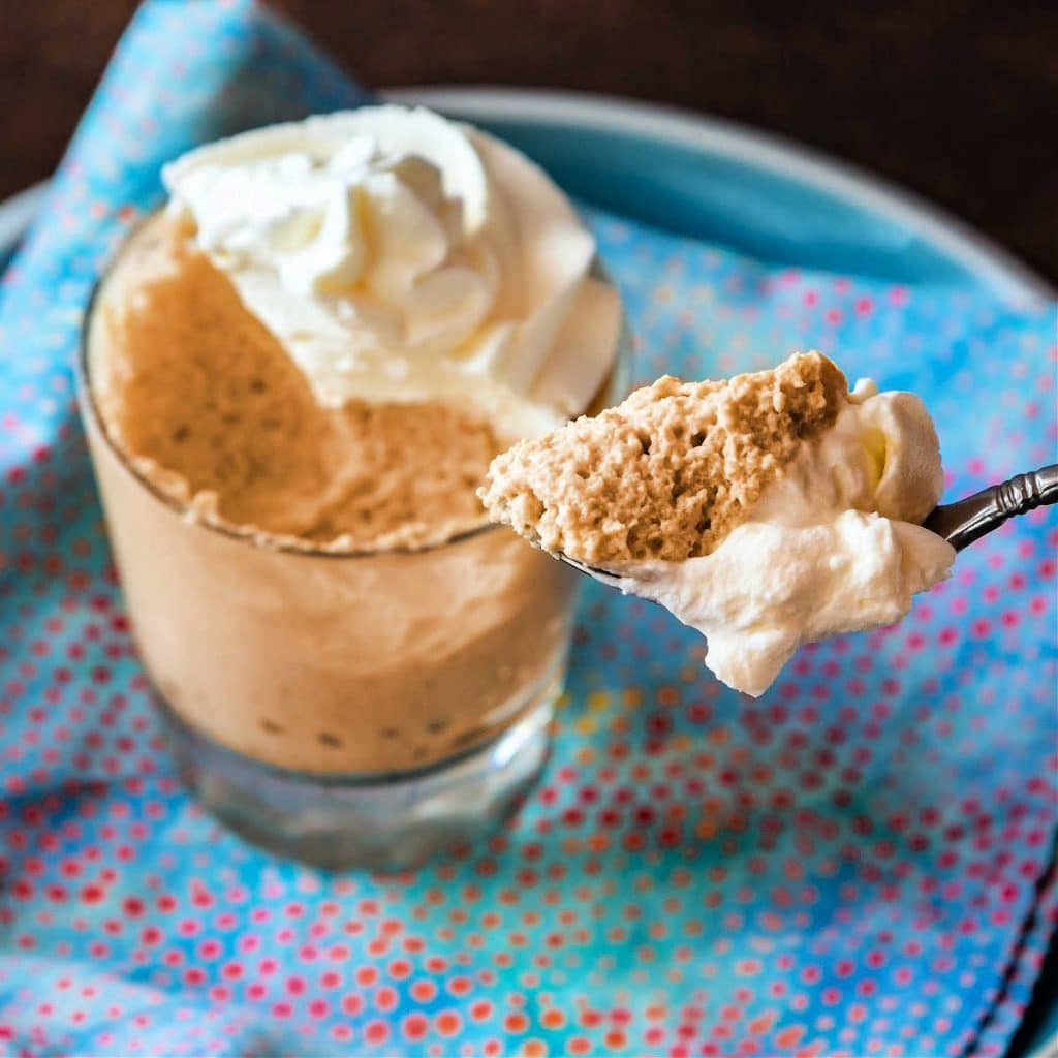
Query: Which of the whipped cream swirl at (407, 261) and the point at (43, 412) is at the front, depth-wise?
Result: The whipped cream swirl at (407, 261).
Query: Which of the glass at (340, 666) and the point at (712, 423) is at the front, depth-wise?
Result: The point at (712, 423).
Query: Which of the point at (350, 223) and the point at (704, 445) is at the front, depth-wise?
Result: The point at (704, 445).
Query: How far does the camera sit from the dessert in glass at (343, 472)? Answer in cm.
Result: 39.1cm.
